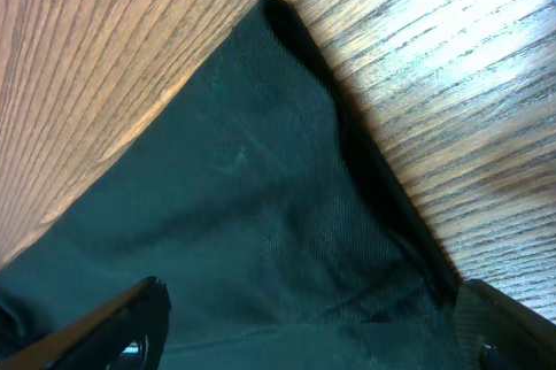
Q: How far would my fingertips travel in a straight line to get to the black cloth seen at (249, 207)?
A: 72 millimetres.
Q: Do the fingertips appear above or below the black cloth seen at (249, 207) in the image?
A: Below.
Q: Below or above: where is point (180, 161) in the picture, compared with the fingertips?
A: Above.
